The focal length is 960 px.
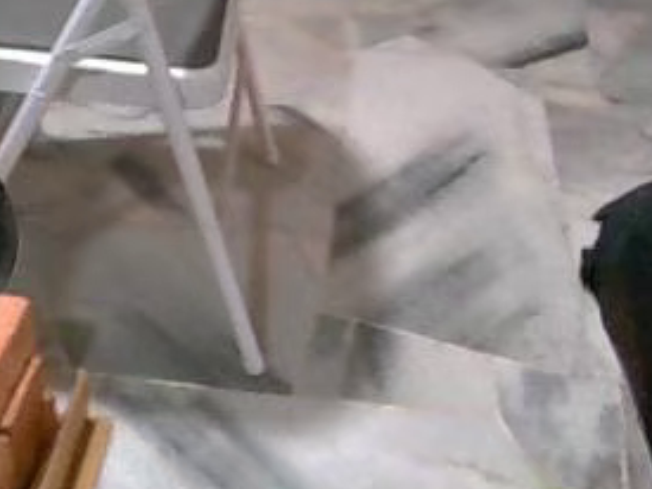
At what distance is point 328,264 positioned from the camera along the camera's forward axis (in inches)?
49.05

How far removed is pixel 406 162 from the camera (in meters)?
1.413

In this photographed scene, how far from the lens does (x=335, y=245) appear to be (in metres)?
1.273

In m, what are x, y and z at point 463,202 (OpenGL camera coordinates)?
(0.186, 0.060, -1.354)

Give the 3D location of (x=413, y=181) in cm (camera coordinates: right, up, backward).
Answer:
(12.1, 9.2, -138.2)

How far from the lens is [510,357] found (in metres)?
1.154

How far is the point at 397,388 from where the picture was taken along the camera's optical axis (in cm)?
110.7

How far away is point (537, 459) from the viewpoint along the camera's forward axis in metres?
1.053

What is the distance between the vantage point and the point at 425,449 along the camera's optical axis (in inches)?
41.33

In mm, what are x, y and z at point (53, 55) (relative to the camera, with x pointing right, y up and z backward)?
(-242, 167, -818)

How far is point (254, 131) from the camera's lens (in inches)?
56.60

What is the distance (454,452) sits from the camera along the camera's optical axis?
1.051 m
